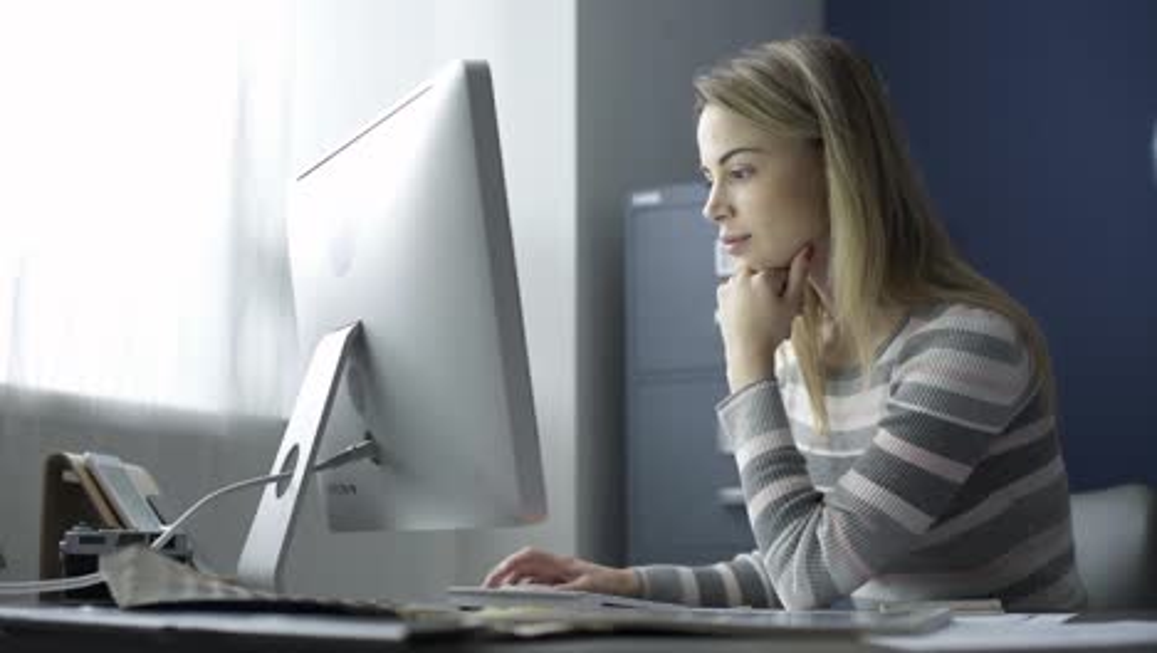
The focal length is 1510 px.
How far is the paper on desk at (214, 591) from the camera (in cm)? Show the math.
Opposite edges: (111, 598), (443, 611)
True size ≈ 17.0 cm
Size in pixels = √((443 - 111)² + (611 - 598)²) = 332 px
Depth = focal length × true size / size in pixels = 1510 × 17.0 / 332 = 77.3 cm
